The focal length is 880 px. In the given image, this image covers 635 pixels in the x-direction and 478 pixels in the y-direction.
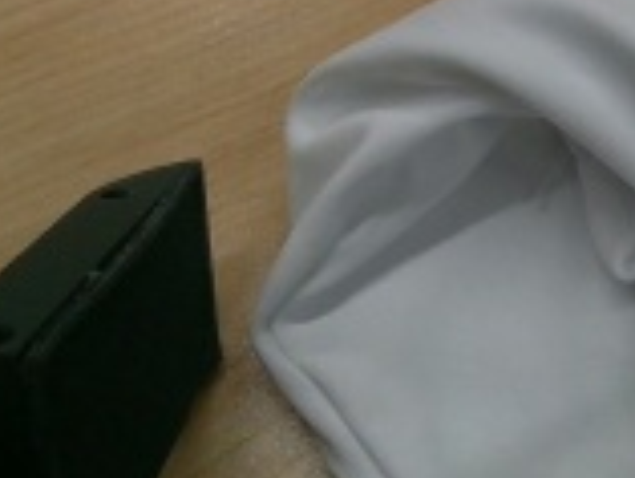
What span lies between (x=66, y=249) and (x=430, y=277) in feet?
0.143

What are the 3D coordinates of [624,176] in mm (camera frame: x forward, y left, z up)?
(84, -31, 6)

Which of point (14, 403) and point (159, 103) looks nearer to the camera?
point (14, 403)

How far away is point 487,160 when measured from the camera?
0.096 meters

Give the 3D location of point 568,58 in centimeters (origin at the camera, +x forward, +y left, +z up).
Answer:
(8.5, -2.5, 1.8)

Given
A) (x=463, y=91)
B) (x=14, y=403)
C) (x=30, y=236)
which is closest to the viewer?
(x=14, y=403)

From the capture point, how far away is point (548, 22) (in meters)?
0.086

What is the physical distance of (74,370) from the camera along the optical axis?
0.069 m

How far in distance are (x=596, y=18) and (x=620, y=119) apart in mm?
11

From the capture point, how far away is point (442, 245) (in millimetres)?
100

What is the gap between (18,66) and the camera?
0.416ft

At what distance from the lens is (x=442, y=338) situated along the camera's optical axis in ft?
0.340

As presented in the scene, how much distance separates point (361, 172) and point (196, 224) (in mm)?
17

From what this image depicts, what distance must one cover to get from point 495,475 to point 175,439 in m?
0.035

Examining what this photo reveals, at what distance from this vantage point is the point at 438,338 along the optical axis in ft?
0.340

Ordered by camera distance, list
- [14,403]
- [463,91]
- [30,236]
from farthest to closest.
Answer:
[30,236] → [463,91] → [14,403]

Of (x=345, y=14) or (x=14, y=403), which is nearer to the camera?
(x=14, y=403)

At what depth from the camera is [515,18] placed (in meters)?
0.088

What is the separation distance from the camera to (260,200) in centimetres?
11.3

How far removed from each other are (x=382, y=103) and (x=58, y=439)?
0.151ft

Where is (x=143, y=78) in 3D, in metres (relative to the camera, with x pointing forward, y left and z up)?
(0.124, 0.023, 0.022)

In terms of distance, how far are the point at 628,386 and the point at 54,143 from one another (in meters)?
0.079
